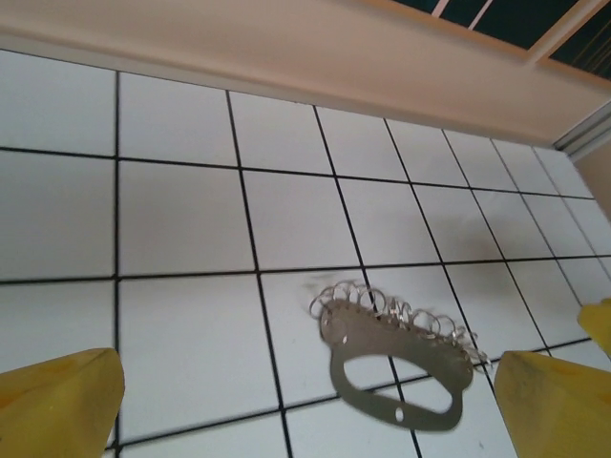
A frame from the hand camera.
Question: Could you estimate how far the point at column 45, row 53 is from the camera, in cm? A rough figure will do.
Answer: Maybe 32 centimeters.

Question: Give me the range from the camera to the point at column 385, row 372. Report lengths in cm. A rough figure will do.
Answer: About 30 centimeters.

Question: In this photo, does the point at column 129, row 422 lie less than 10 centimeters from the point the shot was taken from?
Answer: no

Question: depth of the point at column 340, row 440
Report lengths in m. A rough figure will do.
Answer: The depth is 0.26 meters.

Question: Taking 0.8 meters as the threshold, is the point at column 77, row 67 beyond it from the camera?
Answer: no

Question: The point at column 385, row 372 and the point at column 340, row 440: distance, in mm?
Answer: Approximately 64 millimeters.

